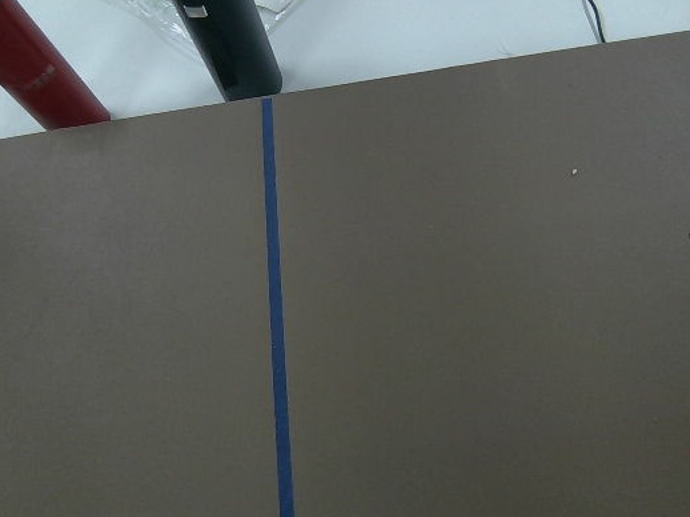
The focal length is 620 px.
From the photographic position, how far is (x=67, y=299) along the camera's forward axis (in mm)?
512

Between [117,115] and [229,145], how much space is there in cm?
22.8

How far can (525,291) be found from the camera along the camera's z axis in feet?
1.513

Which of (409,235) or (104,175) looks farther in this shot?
(104,175)

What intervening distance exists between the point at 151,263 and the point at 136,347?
0.070m

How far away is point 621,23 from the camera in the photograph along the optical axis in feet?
1.994

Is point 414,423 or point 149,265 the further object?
point 149,265

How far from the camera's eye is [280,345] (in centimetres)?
47.2

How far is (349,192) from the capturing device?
20.20 inches

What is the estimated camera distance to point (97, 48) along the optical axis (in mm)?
716

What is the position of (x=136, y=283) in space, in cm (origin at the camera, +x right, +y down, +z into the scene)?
(-16.9, 2.0, 50.9)

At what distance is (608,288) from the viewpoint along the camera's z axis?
453 mm

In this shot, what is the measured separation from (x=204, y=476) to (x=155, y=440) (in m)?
0.047

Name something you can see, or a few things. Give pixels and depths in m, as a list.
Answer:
- black bottle (216, 16): 0.562 m
- red bottle (13, 44): 0.557 m

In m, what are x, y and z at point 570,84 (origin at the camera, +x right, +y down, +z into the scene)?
(0.193, -0.148, 0.521)

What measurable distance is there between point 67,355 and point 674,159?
50.4cm

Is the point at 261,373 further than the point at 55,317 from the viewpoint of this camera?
No

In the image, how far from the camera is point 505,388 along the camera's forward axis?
43.7 cm
